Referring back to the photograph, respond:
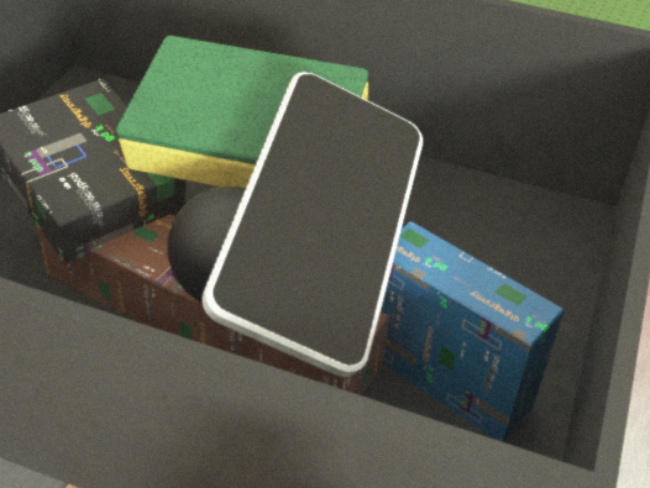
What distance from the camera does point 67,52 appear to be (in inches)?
25.40

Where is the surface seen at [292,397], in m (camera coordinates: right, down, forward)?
(-0.011, 0.052, 0.314)

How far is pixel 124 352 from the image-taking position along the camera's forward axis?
33.3 centimetres

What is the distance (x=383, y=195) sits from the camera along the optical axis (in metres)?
0.42

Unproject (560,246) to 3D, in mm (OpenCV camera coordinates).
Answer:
(139, 1, 543)

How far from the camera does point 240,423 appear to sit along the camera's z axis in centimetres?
33.5

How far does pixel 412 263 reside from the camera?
0.42 m

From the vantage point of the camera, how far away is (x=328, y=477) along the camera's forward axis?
0.34 m

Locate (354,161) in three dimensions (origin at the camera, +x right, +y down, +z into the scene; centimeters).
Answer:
(1.3, -3.8, 42.7)

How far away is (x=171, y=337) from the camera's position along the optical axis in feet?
1.07

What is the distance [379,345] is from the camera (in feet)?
1.48

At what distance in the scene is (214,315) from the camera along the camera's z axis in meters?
0.36
